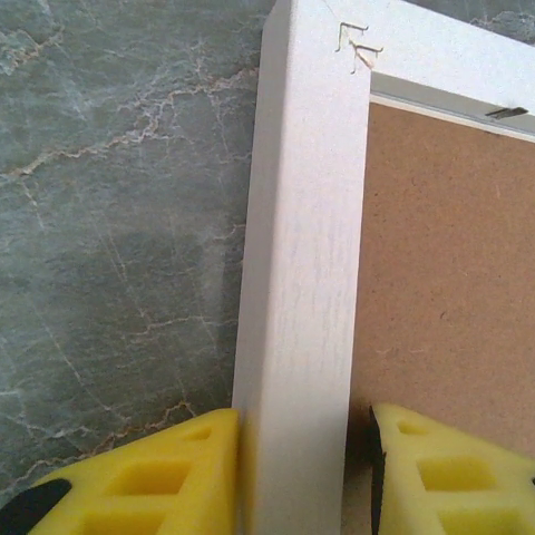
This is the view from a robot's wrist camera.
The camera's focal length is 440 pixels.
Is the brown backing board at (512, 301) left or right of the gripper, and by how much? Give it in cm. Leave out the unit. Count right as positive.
5.5

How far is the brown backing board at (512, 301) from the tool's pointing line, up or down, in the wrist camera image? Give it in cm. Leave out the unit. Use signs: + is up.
1.2

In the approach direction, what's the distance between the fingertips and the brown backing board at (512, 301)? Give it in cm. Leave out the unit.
3.5

